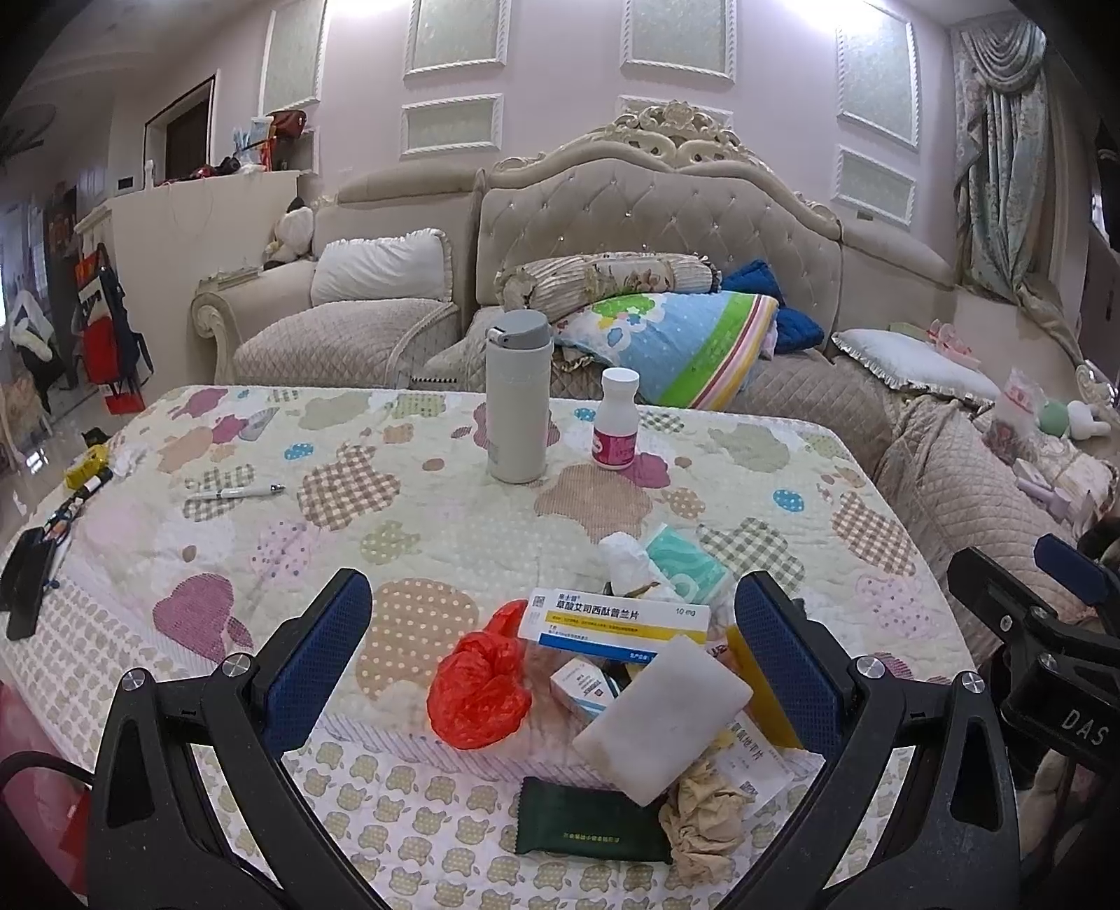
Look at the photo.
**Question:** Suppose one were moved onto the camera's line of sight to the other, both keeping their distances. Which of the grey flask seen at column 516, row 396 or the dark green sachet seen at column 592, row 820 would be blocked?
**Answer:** the grey flask

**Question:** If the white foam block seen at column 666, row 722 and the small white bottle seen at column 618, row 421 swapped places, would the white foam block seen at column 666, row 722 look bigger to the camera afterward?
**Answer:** no

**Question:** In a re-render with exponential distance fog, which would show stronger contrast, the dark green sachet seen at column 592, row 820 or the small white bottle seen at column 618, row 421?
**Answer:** the dark green sachet

